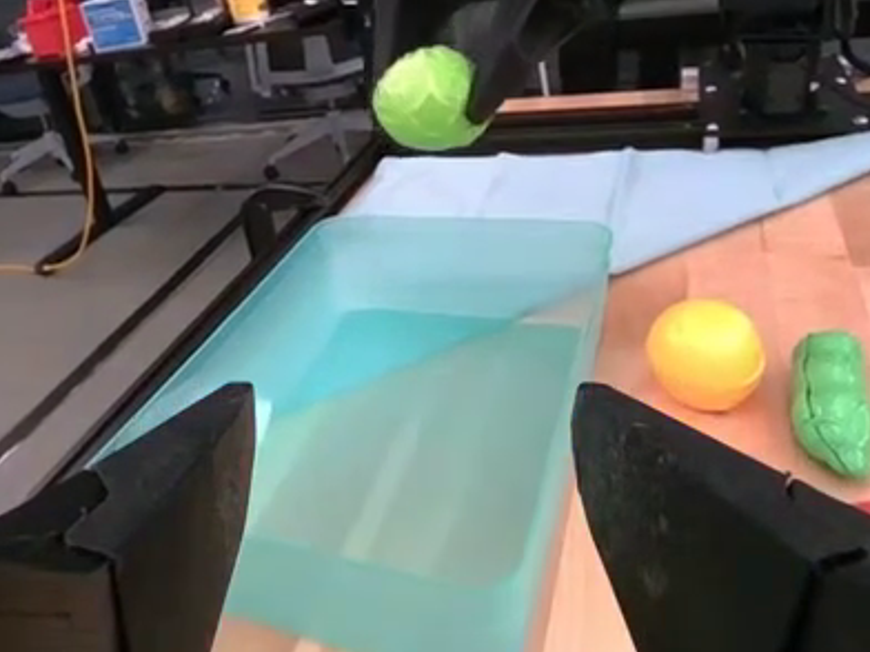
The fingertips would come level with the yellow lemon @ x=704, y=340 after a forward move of 8.6 in.
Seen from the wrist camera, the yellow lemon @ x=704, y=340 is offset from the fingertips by 6.2 in to the right.
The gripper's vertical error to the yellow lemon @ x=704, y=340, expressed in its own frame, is 3.3 in down.
